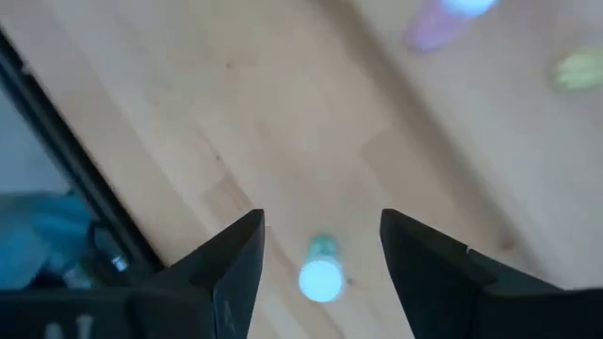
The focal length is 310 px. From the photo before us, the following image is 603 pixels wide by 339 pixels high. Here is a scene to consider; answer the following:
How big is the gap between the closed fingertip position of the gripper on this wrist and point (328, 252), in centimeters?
13.2

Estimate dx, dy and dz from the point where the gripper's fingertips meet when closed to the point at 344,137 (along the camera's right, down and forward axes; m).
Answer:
(0.022, -0.044, 0.130)

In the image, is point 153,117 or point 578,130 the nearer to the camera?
point 578,130

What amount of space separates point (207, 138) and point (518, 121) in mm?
218

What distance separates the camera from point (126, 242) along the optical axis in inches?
10.40

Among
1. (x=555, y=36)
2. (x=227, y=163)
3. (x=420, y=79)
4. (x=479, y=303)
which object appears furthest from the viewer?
(x=227, y=163)

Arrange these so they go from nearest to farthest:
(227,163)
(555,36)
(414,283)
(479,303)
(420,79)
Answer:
(479,303)
(414,283)
(555,36)
(420,79)
(227,163)

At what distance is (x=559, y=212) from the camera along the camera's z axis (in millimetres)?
185

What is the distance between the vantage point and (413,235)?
0.089m

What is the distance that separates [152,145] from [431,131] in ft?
0.740

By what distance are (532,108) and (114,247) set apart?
0.316 meters

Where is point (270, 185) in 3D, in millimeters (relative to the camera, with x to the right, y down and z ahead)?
(-25, 12, 250)

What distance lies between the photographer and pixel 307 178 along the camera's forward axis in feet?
0.805

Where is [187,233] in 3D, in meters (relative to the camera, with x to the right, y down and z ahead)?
(-0.097, 0.053, 0.263)

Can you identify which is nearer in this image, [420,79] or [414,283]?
[414,283]

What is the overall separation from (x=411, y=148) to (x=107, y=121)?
25.2cm

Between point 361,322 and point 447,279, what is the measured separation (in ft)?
0.663

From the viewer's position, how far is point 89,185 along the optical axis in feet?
0.864

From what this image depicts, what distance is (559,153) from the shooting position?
0.182 metres

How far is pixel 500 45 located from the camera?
0.594 ft

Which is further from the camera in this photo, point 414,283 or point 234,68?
point 234,68

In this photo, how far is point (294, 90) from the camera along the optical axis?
0.790ft

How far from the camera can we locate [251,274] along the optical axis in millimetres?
82

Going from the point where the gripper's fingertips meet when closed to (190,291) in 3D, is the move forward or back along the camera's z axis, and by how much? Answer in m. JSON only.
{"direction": "back", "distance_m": 0.058}

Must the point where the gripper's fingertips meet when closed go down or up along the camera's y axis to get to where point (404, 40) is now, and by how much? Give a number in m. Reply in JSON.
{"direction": "up", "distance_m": 0.098}

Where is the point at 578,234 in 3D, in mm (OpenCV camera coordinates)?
(167, 38, 184)

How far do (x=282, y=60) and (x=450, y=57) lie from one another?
0.120 meters
